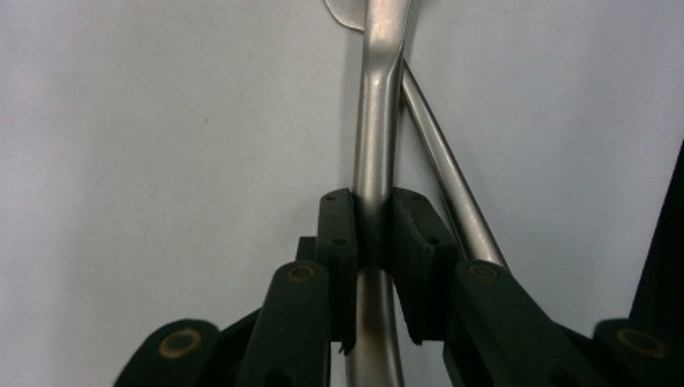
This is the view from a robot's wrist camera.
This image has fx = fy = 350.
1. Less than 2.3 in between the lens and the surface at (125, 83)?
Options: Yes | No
No
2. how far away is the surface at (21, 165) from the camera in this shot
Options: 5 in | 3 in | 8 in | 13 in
5 in
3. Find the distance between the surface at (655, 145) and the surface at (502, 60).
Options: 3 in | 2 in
2 in
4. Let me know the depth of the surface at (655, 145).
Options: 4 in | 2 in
4 in
